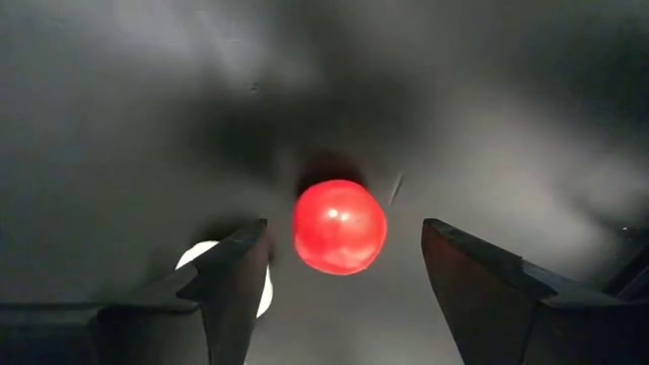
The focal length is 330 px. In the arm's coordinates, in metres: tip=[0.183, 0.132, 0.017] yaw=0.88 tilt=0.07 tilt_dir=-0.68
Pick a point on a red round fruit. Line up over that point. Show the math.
Red round fruit: pixel (341, 226)
Where the gripper would land: (355, 237)
Gap right in the image: about -0.005 m
Gap up in the image: about 0.006 m
Image right, in the arm's axes = (cos(yaw), sin(yaw)) = (cos(0.88), sin(0.88)) = (0.637, 0.771)
Image up, in the arm's axes = (-sin(yaw), cos(yaw)) = (-0.771, 0.637)
Move = gap right * image right + gap up * image up = -0.005 * (0.637, 0.771) + 0.006 * (-0.771, 0.637) = (-0.008, 0.000) m
New position = tip + move = (0.183, 0.132) + (-0.008, 0.000) = (0.175, 0.132) m
Distance to move = sqrt((-0.008)^2 + 0.000^2) = 0.008 m
Lined up to begin with (within 0.02 m)? 0.008 < 0.02, so yes
